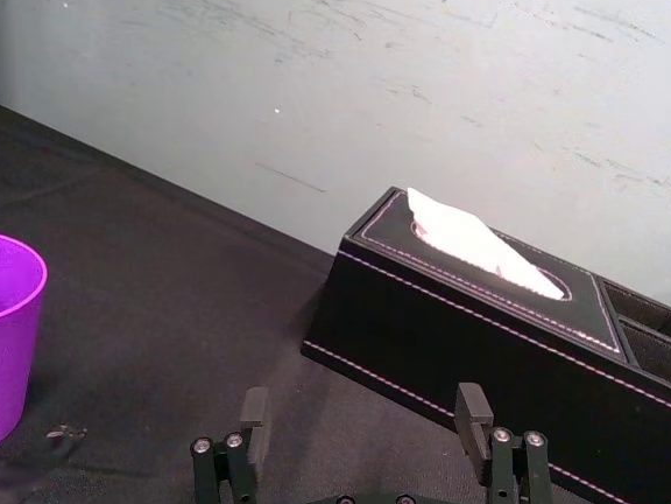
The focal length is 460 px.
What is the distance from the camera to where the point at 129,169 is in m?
0.47

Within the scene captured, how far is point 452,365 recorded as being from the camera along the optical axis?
0.902 ft

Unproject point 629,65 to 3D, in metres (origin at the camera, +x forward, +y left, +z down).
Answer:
(0.513, -0.329, -0.208)

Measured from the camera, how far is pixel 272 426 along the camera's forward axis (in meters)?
0.25

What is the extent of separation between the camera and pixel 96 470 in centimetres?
20.3

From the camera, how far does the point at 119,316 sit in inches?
11.38

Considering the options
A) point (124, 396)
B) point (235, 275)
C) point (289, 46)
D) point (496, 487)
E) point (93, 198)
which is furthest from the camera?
point (289, 46)

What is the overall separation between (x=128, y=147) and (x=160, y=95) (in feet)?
0.40

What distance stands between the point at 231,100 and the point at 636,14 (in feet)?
1.72

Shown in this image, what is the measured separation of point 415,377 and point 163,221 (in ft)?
0.84

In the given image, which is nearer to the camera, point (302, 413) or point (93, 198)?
point (302, 413)

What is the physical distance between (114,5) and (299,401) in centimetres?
71.9

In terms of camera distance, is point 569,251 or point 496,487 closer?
point 496,487

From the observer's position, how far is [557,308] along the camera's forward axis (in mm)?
274

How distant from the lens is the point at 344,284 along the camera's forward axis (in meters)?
0.28

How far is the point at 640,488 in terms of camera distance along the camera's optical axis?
26.0 cm

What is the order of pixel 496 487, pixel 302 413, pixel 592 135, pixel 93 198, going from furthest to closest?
pixel 592 135, pixel 93 198, pixel 302 413, pixel 496 487

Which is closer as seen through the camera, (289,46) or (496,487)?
(496,487)

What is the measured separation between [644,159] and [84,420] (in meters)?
0.61

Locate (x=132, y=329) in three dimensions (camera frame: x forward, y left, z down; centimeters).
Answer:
(28.3, 12.7, 4.8)

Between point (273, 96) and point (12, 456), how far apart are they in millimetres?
575

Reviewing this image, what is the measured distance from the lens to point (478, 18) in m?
0.55

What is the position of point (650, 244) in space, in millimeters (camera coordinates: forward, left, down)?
(568, -393, -9)
